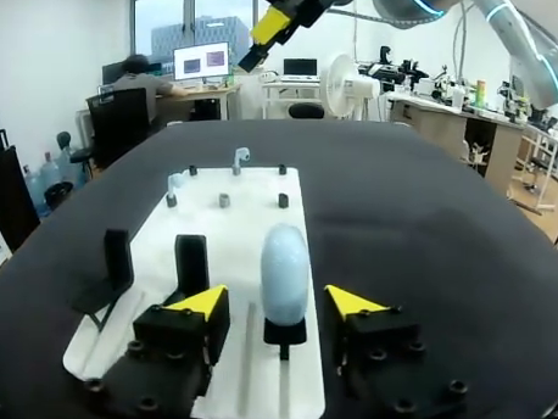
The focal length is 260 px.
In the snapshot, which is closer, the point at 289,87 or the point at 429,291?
the point at 429,291

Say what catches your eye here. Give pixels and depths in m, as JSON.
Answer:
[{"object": "board", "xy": [239, 258], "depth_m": 0.191}, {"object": "case", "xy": [285, 271], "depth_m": 0.109}]

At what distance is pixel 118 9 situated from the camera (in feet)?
6.23

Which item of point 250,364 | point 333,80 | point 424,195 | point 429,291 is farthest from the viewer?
point 333,80

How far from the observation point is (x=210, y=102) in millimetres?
2026

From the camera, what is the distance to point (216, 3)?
2104 mm

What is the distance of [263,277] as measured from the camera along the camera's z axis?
0.11 metres

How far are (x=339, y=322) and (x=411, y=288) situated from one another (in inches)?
4.03

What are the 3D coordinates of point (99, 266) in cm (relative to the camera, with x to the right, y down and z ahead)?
(-15.6, 5.2, 18.0)

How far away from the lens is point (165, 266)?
18.1 centimetres

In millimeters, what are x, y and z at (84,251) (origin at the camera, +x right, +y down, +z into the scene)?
(-187, 44, 193)

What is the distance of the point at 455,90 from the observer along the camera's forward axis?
1.23 metres

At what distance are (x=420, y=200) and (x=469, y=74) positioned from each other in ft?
10.21

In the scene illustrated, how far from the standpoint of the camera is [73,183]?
169.3cm

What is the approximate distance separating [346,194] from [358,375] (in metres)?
0.24

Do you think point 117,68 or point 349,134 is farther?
point 117,68

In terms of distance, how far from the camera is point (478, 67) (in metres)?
1.98

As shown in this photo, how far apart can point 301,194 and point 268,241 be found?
0.581ft
